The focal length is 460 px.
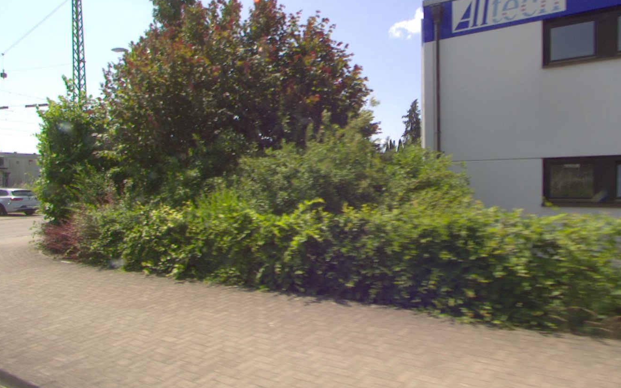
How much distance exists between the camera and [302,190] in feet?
21.6

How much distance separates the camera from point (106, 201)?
34.7ft

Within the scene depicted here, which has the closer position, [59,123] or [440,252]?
[440,252]

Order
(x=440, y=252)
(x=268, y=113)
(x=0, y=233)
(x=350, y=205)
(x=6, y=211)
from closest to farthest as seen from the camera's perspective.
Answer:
(x=440, y=252), (x=350, y=205), (x=268, y=113), (x=0, y=233), (x=6, y=211)

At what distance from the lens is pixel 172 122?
29.2 feet

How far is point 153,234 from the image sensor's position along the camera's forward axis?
7.52 m

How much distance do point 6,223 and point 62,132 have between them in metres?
12.8

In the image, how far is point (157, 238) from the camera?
24.8ft

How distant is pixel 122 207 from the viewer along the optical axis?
8779 mm

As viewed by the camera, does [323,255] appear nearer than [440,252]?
No

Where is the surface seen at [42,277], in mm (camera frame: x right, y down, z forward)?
(-4248, 1275, 7691)

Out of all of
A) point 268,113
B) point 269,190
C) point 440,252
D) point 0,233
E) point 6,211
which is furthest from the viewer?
point 6,211

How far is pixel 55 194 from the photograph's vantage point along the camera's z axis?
38.9ft

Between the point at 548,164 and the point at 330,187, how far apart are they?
232 inches

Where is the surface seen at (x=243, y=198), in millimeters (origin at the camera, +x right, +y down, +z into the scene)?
(-1027, 60, 7229)

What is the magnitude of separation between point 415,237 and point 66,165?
923 centimetres

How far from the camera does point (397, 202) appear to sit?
680 centimetres

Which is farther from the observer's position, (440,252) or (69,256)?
(69,256)

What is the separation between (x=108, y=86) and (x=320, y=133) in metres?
4.33

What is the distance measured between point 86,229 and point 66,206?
310 cm

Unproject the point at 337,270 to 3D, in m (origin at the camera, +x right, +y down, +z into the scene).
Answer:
(0.35, 0.90, 5.66)

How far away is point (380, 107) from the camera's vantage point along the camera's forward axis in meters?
6.99

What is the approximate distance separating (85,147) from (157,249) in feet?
17.8
